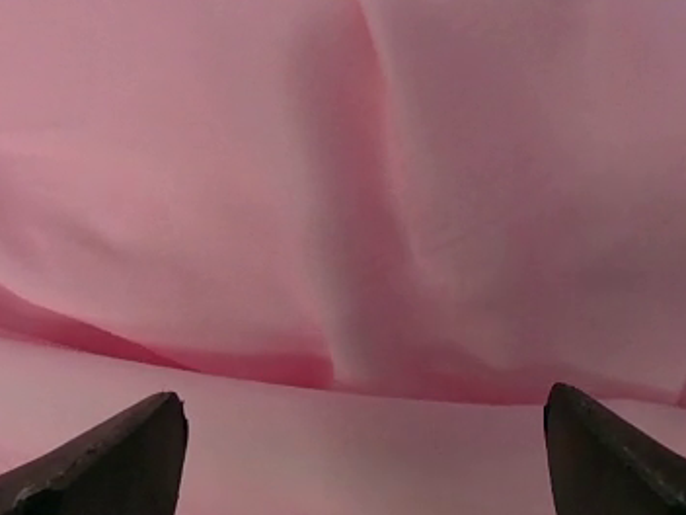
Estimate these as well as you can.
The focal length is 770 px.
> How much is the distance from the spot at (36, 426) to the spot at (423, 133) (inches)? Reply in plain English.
The distance from the spot at (36, 426) to the spot at (423, 133) is 6.2 in.
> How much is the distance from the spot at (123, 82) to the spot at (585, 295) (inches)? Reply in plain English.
The distance from the spot at (123, 82) to the spot at (585, 295) is 5.2 in.
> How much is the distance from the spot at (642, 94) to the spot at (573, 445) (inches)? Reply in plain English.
The distance from the spot at (642, 94) to the spot at (573, 445) is 3.3 in.
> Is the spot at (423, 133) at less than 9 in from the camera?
Yes.
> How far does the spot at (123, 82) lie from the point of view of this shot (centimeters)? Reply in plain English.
The z-distance from the camera to the spot at (123, 82) is 21.4 cm.
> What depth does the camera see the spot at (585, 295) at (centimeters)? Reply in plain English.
Measured from the camera, the spot at (585, 295) is 18.0 cm away.
